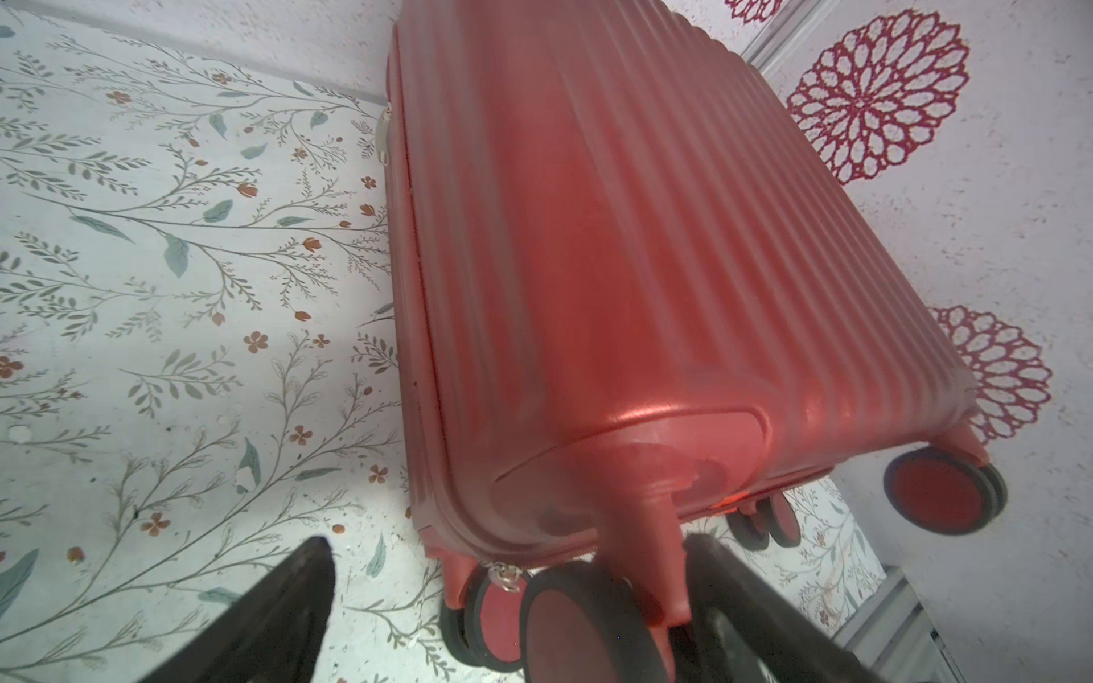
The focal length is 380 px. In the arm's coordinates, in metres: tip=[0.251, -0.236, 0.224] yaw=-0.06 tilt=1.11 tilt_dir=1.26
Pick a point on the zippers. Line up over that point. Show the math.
Zippers: at (413, 247)
Spot straight below the gripper: (378, 587)
Error right in the image ≈ -0.033 m (as if seen from straight overhead; perspective puts the point's pixel right of the landing spot)
Error up in the image ≈ 0.150 m
Image right, in the arm's axes = (cos(yaw), sin(yaw)) = (cos(-0.06), sin(-0.06)) = (0.998, -0.060)
Image up, in the arm's axes = (-sin(yaw), cos(yaw)) = (0.060, 0.998)
Move = error right × image right + error up × image up = -0.033 × (0.998, -0.060) + 0.150 × (0.060, 0.998) = (-0.024, 0.152) m
New position = tip + move = (0.251, -0.236) + (-0.024, 0.152) = (0.227, -0.084) m
Length of the move = √((-0.024)² + 0.152²) = 0.154 m
Lined up already (within 0.02 m)? 0.154 ≥ 0.02, so no
